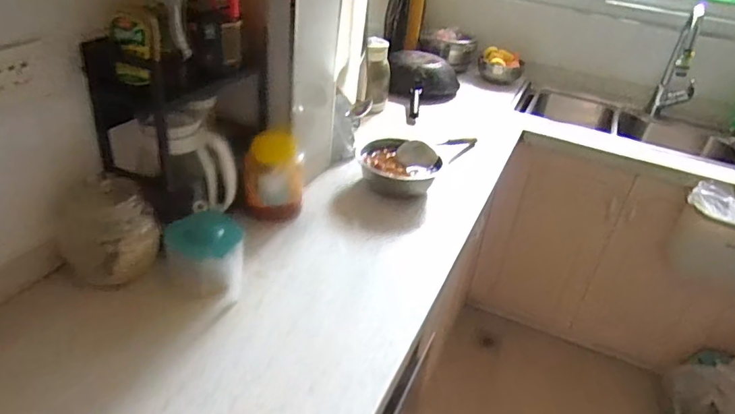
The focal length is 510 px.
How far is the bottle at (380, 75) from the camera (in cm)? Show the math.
Edge pixels: (378, 37), (378, 113)
Physical size ≈ 23.0 cm
Apparent size = 113 - 37 = 76 px
Distance from the camera = focal length * physical size / apparent size = 510 * 23.0 / 76 = 154.3 cm
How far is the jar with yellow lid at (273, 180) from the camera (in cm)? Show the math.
Edge pixels: (269, 129), (276, 221)
Physical size ≈ 18.6 cm
Apparent size = sqrt((276 - 269)^2 + (221 - 129)^2) = 92 px
Distance from the camera = focal length * physical size / apparent size = 510 * 18.6 / 92 = 103.1 cm
